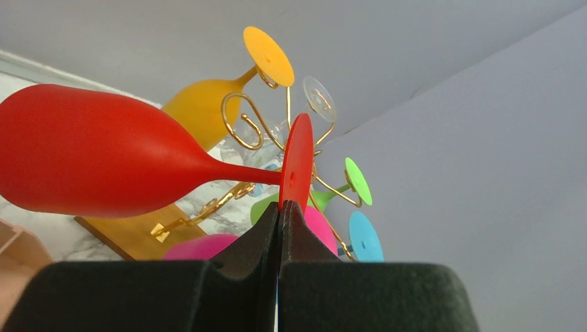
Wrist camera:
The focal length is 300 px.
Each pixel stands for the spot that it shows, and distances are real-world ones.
Q: How much is the distance from the point at (166,81) to the point at (23,216)?
A: 323 millimetres
Q: Estimate depth: the point at (21,160).
A: 122 millimetres
Q: From where the camera stands, is the point at (22,13) or the point at (351,79) closer?
A: The point at (22,13)
Q: From the camera, how far is the point at (23,216)?
A: 378 millimetres
Q: Find out if the point at (166,81) is farther than 1000 millimetres from the camera
Answer yes or no.
A: No
Q: Checking: how far is the point at (515,165) from my camera right now?
A: 711 millimetres
